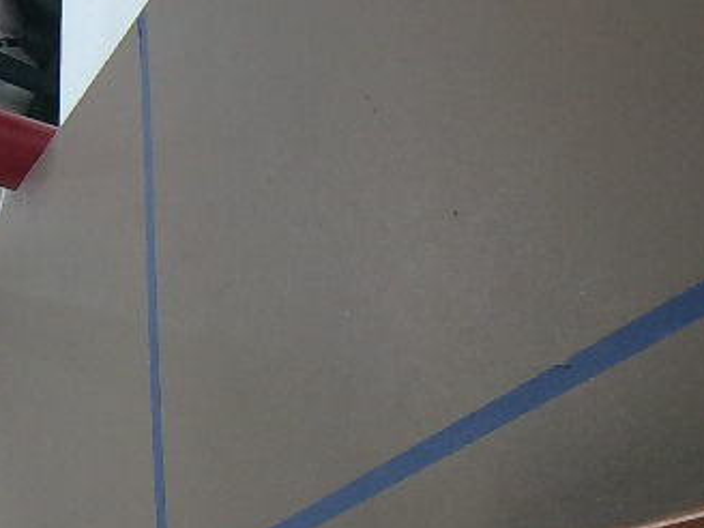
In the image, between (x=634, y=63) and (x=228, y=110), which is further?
(x=228, y=110)

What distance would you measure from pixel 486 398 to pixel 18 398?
0.479 meters

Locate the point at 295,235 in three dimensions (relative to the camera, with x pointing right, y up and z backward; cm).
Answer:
(-2.6, 1.3, -46.6)

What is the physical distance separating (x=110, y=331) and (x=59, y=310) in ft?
0.319

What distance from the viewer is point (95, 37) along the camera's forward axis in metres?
1.097

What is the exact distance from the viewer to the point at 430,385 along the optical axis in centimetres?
36.6

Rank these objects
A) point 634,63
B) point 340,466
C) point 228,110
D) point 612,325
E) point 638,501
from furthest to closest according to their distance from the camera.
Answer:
point 228,110 → point 340,466 → point 634,63 → point 612,325 → point 638,501

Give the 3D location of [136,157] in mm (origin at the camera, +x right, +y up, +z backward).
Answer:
(-138, 67, -644)

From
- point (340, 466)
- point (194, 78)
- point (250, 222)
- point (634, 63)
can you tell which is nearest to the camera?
point (634, 63)

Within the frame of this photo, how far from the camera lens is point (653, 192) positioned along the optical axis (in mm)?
307

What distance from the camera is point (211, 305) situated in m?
0.517

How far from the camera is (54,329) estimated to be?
2.269 feet

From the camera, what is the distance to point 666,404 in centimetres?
28.3

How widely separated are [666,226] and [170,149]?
370 millimetres

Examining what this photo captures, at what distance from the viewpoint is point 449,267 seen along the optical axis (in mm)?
374

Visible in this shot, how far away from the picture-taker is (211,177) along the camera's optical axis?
55.0 cm

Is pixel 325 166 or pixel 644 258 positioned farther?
pixel 325 166

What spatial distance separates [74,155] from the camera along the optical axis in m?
0.738

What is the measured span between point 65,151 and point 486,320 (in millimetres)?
494

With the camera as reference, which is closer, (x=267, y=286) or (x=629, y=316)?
(x=629, y=316)

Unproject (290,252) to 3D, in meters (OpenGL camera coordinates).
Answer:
(-0.028, 0.005, -0.466)

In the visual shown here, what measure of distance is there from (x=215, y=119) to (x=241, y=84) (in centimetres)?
2.9

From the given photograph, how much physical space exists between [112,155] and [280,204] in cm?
23.5
